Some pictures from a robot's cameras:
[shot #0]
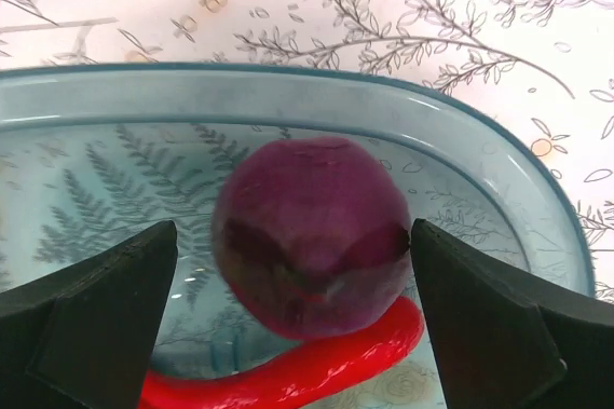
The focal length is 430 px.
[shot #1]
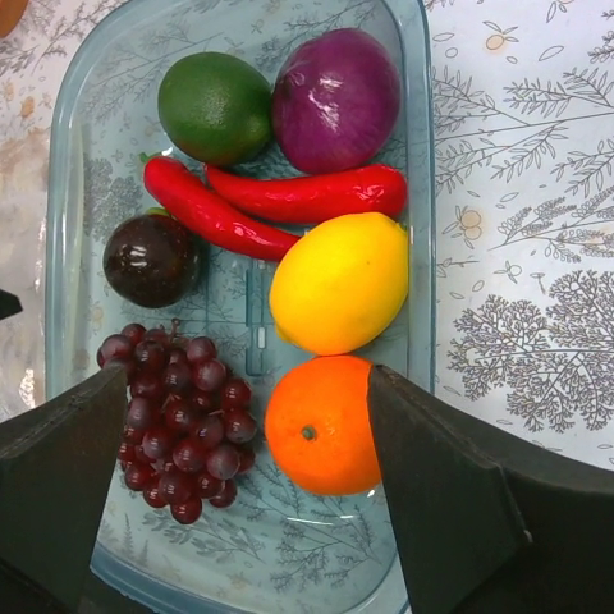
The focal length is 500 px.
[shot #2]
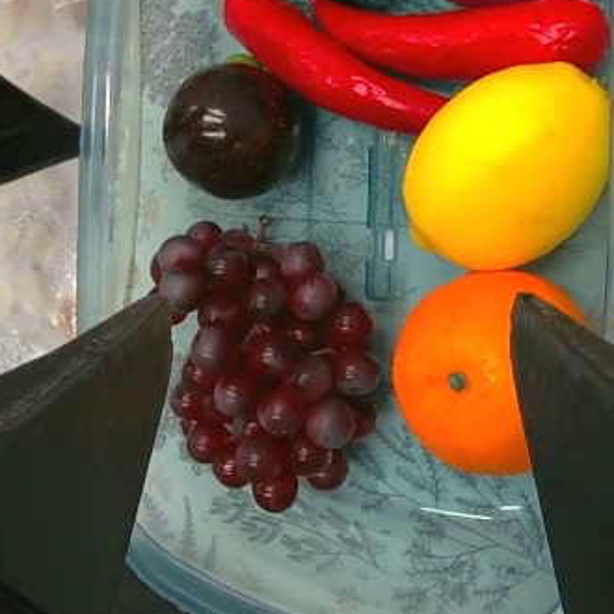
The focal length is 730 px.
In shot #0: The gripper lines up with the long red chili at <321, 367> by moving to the right.
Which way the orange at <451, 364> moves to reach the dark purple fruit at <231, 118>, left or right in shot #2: left.
